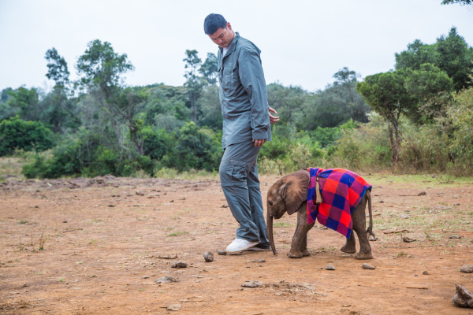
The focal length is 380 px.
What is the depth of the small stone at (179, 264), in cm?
319.7
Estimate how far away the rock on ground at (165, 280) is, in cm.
280.5
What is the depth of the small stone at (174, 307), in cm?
220.5
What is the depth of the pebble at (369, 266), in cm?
296.7
